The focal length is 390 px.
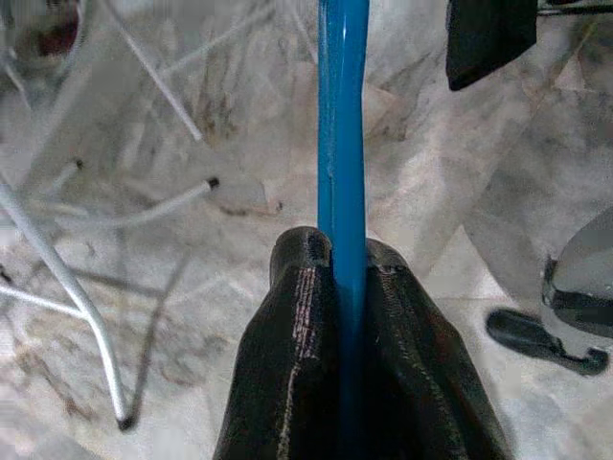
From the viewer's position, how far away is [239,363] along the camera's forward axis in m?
0.060

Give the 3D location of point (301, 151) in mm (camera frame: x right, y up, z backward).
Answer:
(-19, 196, -977)

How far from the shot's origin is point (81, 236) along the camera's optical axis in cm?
103.2

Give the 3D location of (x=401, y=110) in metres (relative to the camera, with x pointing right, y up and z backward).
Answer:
(0.231, 0.298, -0.966)

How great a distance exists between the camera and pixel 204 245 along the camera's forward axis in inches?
36.55

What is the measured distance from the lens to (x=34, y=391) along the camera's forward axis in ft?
2.890

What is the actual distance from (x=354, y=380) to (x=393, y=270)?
21mm

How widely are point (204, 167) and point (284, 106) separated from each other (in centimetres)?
27.1

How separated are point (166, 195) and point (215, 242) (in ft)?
0.713

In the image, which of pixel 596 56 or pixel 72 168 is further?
pixel 72 168

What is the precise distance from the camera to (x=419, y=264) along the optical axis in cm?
79.0

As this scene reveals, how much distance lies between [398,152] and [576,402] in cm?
58.7

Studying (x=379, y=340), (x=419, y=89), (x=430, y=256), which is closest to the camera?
(x=379, y=340)

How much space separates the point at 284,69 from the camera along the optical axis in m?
1.117

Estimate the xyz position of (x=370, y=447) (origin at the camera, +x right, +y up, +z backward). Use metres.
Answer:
(0.010, -0.035, -0.063)

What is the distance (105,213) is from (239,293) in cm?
47.4

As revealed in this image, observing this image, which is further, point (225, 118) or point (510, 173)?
point (225, 118)

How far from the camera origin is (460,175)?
2.806ft

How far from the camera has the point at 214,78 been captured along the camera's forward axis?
117.2 cm

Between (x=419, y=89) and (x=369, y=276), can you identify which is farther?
(x=419, y=89)

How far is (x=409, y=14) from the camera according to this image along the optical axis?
109.4cm

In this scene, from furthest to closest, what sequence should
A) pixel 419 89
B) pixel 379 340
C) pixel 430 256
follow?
pixel 419 89
pixel 430 256
pixel 379 340

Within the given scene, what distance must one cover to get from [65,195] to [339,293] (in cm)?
126.2
